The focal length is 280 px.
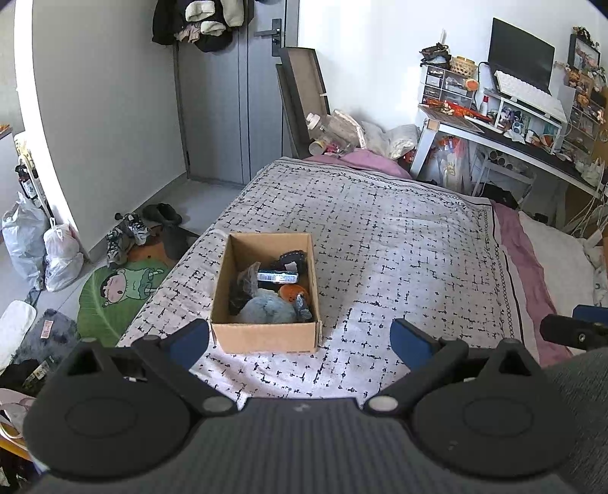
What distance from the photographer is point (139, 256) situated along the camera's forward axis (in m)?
1.25

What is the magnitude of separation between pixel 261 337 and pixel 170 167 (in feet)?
5.35

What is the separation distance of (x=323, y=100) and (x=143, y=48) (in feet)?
3.39

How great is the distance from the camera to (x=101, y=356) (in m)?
0.07

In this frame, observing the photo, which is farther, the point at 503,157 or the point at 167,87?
the point at 167,87

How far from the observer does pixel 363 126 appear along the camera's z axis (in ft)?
3.69

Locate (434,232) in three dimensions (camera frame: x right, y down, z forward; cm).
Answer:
(34.5, -5.5, 67.2)

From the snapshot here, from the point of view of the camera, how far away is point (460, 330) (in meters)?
0.46

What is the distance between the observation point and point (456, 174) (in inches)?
43.08

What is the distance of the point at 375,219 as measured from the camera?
719 mm

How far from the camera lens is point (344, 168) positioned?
921mm

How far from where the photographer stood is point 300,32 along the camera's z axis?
42.01 inches

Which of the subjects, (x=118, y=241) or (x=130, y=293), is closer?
(x=130, y=293)

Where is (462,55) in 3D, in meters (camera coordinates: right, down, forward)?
(0.721, -0.882, 0.872)

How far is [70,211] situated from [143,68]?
845mm

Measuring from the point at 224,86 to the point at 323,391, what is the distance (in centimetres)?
158.1

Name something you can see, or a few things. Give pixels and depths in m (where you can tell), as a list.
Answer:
- green cartoon mat (118, 293): 1.069 m
- grey plush toy (268, 309): 0.432 m
- cluttered desk (513, 133): 0.778 m
- orange plush (293, 292)
- flat packet (276, 276): 0.498 m
- pink sheet (521, 258): 0.604 m

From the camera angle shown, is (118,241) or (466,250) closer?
(466,250)
